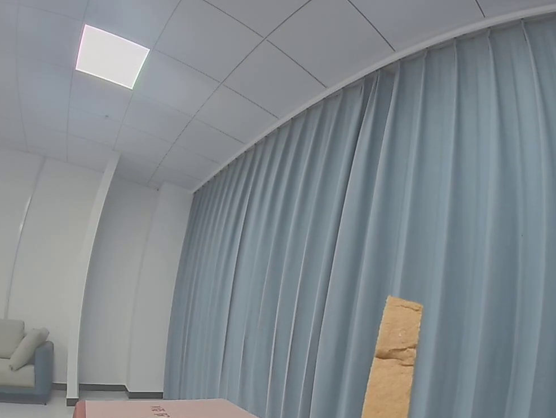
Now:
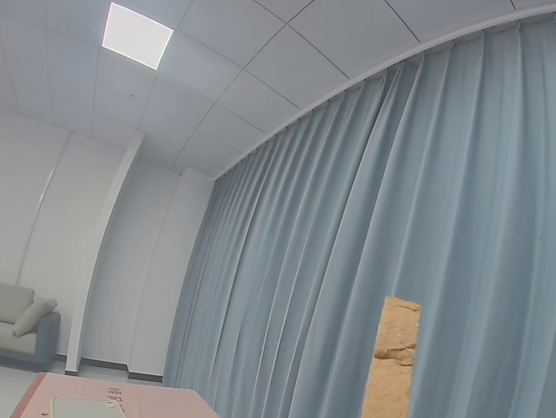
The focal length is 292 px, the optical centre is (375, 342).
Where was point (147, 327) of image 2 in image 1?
[142, 345]
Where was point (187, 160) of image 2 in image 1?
[164, 175]
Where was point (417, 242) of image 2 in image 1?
[415, 245]
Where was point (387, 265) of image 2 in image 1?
[388, 266]
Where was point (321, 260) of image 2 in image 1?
[324, 266]
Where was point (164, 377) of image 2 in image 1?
[165, 393]
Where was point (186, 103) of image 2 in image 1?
[163, 119]
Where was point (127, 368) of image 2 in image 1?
[126, 388]
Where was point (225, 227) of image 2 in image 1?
[212, 239]
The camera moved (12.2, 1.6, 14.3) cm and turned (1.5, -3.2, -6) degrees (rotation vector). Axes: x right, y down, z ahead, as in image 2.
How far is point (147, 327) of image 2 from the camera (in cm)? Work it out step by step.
Match in image 1: (142, 345)
Lens distortion: too large to triangulate
Estimated depth ≈ 322.3 cm
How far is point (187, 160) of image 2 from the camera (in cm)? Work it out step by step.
Match in image 1: (164, 175)
Lens distortion: too large to triangulate
Estimated depth ≈ 300.5 cm
